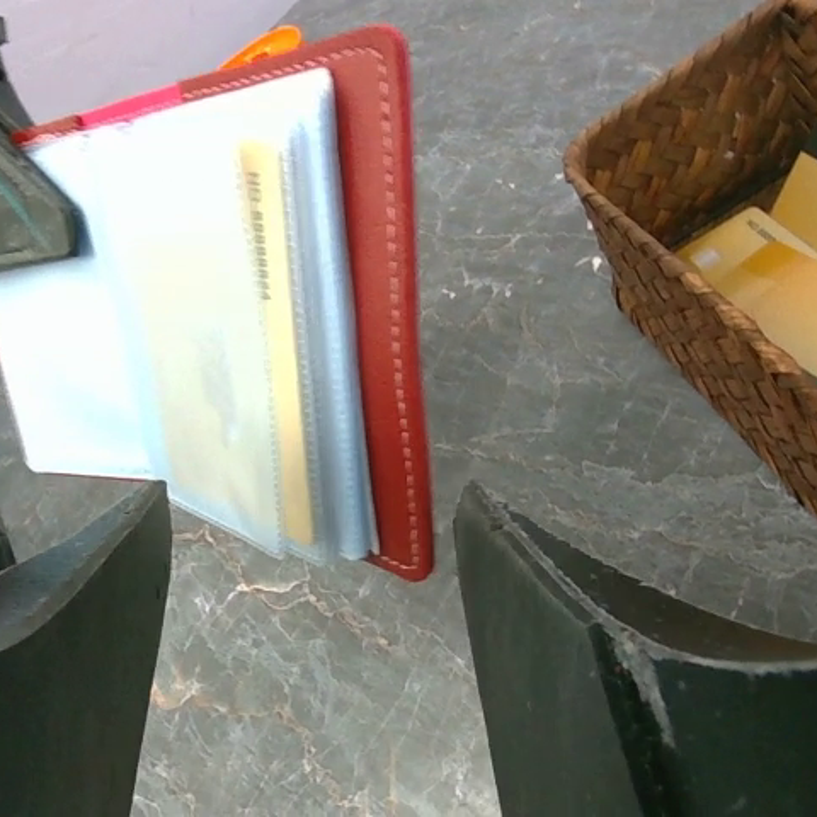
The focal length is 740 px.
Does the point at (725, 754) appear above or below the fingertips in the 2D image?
below

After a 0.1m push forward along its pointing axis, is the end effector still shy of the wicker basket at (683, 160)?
yes

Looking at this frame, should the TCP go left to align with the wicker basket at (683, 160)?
no

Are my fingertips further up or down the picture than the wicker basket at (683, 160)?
down

